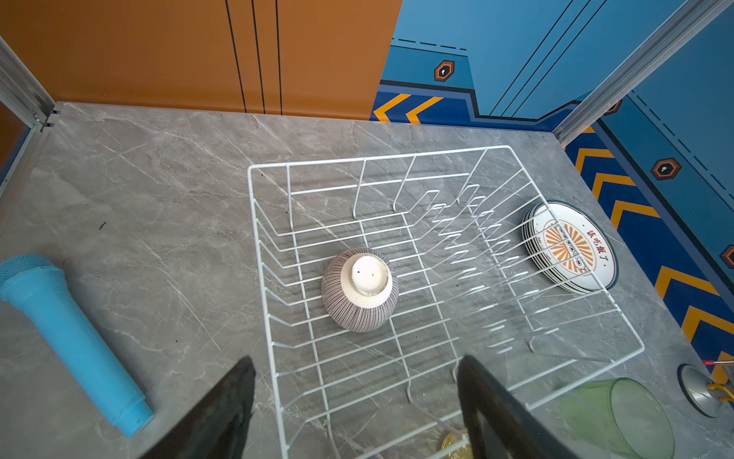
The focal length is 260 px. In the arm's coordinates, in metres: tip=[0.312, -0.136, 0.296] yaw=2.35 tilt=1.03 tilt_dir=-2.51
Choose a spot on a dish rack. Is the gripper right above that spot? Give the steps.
Dish rack: at (365, 399)
Where the gripper would land: (306, 387)
Gap right in the image ≈ 0.079 m
Gap up in the image ≈ -0.013 m
Image right, in the arm's axes = (cos(yaw), sin(yaw)) = (cos(2.35), sin(2.35)) = (-0.703, 0.711)
Image up, in the arm's axes = (-sin(yaw), cos(yaw)) = (-0.711, -0.703)
Move = gap right * image right + gap up * image up = 0.079 * (-0.703, 0.711) + (-0.013) * (-0.711, -0.703) = (-0.046, 0.065) m
Target = tip + move = (0.312, -0.136) + (-0.046, 0.065) = (0.266, -0.071) m
Distance to move = sqrt((-0.046)^2 + 0.065^2) = 0.080 m
Lined up (within 0.02 m)? 0.080 >= 0.02, so no
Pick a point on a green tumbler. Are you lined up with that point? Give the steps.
Green tumbler: at (613, 412)
Where the gripper would land: (306, 387)
Gap right in the image ≈ 0.358 m
Gap up in the image ≈ -0.029 m
Image right, in the arm's axes = (cos(yaw), sin(yaw)) = (cos(2.35), sin(2.35)) = (-0.703, 0.711)
Image up, in the arm's axes = (-sin(yaw), cos(yaw)) = (-0.711, -0.703)
Move = gap right * image right + gap up * image up = 0.358 * (-0.703, 0.711) + (-0.029) * (-0.711, -0.703) = (-0.231, 0.275) m
Target = tip + move = (0.312, -0.136) + (-0.231, 0.275) = (0.081, 0.139) m
Distance to move = sqrt((-0.231)^2 + 0.275^2) = 0.359 m
Lined up (within 0.02 m)? 0.359 >= 0.02, so no
